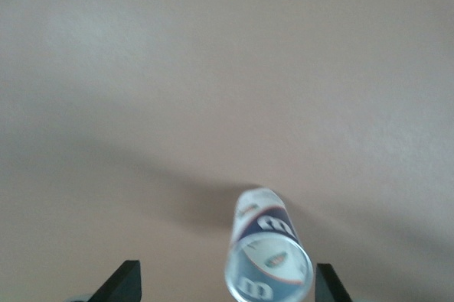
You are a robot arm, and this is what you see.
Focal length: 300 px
Test item: indicate whether the can is located left or right of the gripper.
right
Please report the up or down distance, in the wrist camera image, between the gripper's pointing line and the can.
down: 7.2 cm
